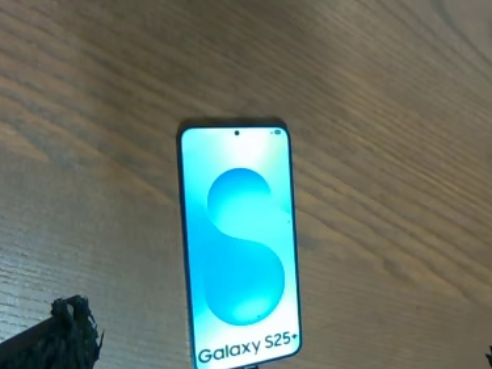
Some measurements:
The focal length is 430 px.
What would a ruler say the phone is, lengthwise? Answer in a sentence.

It comes to about 15.8 centimetres.

Quick one: depth of the phone? Tell me briefly.

Depth: 27.3 centimetres.

Looking at the phone, how wide is it? Tell me briefly.

7.3 centimetres, roughly.

